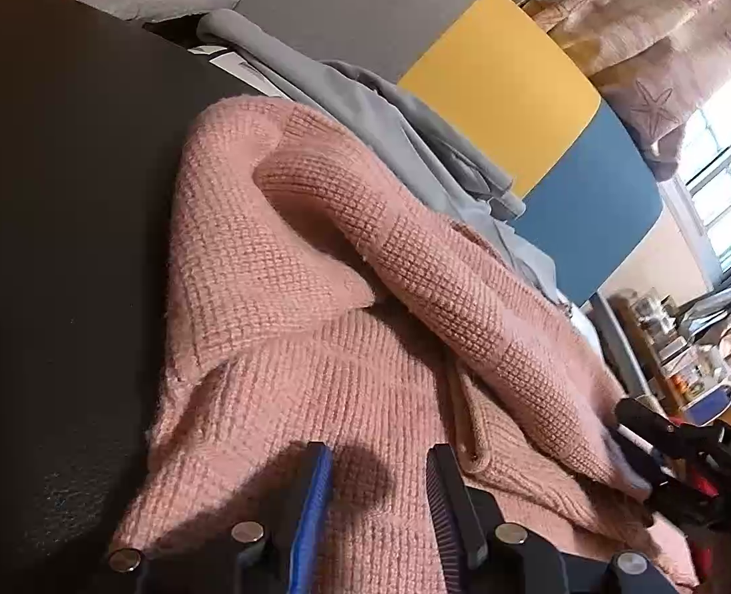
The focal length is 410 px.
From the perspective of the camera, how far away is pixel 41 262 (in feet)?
0.331

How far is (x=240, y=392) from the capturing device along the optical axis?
11.0 cm

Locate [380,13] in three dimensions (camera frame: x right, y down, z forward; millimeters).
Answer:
(24, -576, 683)

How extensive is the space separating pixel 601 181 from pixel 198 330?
1036 millimetres

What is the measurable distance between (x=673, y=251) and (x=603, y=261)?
59.7 centimetres

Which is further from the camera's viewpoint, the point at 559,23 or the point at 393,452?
the point at 559,23

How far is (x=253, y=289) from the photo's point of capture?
0.123 meters

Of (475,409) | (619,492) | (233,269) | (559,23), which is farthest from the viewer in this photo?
(559,23)

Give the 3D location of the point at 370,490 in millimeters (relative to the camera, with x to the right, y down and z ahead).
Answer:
(1, 60, 117)

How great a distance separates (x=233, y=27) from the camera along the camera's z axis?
1.833 ft

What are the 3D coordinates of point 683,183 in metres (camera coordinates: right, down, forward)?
(1.148, -0.461, 1.132)

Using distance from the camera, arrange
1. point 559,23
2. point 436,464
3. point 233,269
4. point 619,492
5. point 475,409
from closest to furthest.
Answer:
point 436,464 → point 233,269 → point 475,409 → point 619,492 → point 559,23

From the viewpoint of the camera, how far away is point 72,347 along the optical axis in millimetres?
94

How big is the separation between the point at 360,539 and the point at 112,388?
0.271 ft

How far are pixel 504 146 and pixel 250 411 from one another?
33.81 inches

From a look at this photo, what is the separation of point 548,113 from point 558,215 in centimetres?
24.8

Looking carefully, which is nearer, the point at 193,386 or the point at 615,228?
the point at 193,386

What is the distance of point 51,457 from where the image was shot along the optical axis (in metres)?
0.072

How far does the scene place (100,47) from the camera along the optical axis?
0.202 metres

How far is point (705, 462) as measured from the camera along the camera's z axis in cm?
16.6

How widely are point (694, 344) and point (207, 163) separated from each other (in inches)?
73.99

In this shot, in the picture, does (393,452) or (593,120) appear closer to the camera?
(393,452)

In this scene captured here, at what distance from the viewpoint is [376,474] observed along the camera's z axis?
123mm
